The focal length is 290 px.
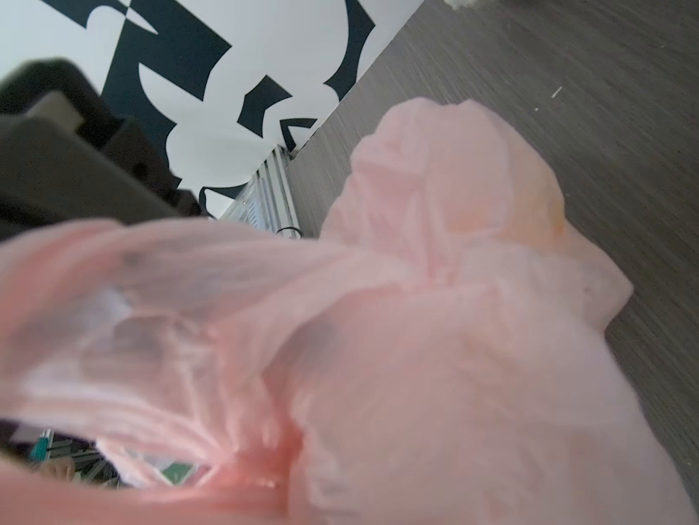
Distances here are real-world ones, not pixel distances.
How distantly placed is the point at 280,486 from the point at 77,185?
0.076 meters

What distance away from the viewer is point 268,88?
0.505 metres

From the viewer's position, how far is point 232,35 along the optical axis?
1.400 ft

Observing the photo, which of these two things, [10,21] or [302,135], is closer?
[10,21]

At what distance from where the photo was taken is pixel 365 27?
1.594 feet

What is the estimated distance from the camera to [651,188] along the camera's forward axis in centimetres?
23.9

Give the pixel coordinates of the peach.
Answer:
[517, 214]

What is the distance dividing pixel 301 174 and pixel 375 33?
0.245 meters

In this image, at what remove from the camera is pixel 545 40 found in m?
0.305

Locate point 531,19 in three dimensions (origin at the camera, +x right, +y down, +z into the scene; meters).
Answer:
(0.179, -0.225, 0.317)

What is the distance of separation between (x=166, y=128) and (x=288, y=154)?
23.1 centimetres

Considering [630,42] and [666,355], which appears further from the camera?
[630,42]

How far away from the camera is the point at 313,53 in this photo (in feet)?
1.600

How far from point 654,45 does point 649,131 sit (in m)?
0.065

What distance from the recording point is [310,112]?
56.6cm

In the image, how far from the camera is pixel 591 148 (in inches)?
10.47

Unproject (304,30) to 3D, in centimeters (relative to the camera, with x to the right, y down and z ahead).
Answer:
(-7.3, -33.8, 45.8)

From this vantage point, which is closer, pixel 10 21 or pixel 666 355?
pixel 666 355
